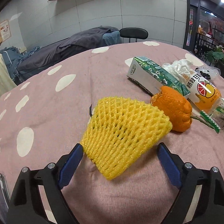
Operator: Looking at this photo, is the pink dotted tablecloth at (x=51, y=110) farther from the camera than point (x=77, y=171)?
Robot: Yes.
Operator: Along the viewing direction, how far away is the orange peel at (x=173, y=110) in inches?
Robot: The orange peel at (x=173, y=110) sits about 4.3 inches away.
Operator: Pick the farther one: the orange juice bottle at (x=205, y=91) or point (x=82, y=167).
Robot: The orange juice bottle at (x=205, y=91) is farther.
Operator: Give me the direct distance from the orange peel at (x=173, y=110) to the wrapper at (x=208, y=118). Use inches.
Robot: They're about 4.0 inches apart.
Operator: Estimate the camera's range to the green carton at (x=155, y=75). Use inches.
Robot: It's about 6.4 inches away.
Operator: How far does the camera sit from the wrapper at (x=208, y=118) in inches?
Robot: It's about 5.1 inches away.
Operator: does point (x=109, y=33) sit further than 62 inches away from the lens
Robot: No.
